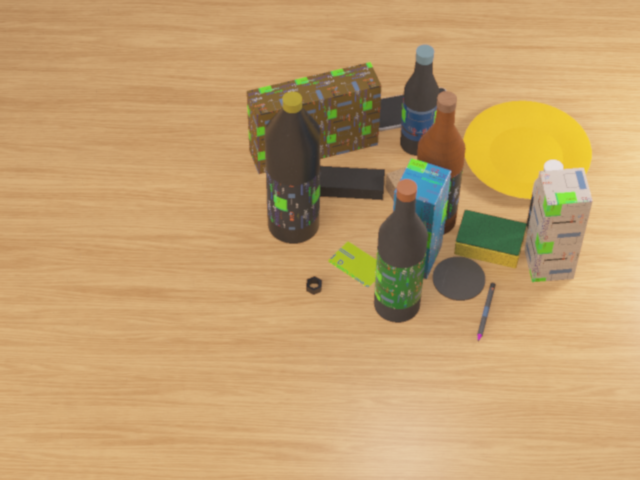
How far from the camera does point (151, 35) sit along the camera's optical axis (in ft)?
9.206

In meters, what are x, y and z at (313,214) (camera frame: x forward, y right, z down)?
(2.478, -0.011, -0.042)

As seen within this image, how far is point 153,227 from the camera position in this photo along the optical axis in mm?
2536

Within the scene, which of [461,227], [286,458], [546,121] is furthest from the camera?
[546,121]

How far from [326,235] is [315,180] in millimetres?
146

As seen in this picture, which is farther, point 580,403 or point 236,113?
point 236,113

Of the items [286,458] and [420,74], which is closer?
[286,458]

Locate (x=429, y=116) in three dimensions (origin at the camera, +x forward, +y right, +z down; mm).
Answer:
(2557, 186, -209)

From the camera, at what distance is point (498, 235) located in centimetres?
248.1

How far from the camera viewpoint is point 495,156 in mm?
2631

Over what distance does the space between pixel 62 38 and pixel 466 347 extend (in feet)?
3.222

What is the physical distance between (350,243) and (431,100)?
276 mm

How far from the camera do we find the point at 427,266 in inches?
96.33

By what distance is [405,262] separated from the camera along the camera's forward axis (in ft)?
7.522

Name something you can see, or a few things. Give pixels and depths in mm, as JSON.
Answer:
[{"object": "bottle", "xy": [400, 258], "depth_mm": 2285}]

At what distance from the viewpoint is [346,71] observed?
8.342 feet

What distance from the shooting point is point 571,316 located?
243.5 centimetres

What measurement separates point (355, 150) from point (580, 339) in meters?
0.528
